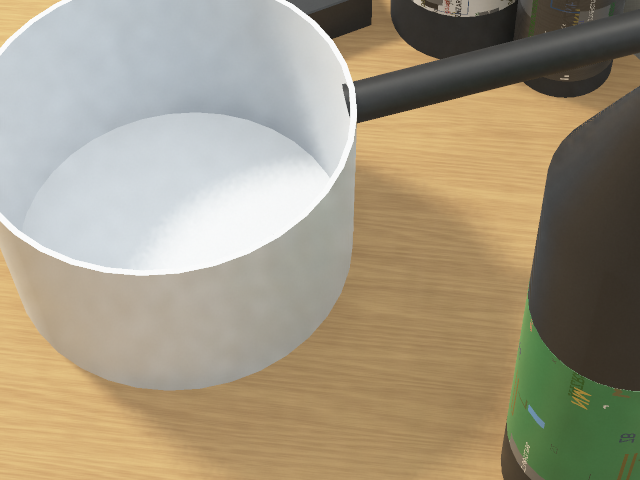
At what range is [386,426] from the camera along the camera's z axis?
0.774 meters

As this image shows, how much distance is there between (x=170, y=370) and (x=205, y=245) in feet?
0.311

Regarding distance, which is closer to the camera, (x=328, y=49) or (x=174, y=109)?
(x=328, y=49)

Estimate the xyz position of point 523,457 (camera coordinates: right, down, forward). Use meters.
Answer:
(0.097, 0.104, 0.705)

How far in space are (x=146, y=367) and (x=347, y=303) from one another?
0.121 meters

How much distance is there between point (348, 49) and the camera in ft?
3.045

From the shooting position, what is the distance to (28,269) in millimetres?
734

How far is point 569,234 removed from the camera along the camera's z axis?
0.555 meters

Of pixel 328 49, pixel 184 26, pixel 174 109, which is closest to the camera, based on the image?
pixel 328 49

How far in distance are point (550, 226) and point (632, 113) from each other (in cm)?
6.1

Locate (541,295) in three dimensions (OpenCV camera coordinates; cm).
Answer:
(9.1, 2.3, 60.4)

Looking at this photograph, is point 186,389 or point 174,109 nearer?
point 186,389

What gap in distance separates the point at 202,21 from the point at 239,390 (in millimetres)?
210

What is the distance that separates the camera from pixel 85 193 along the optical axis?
862 millimetres

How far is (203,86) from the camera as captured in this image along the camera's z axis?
876 millimetres

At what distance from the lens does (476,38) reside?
35.56 inches

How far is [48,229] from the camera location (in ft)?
2.782
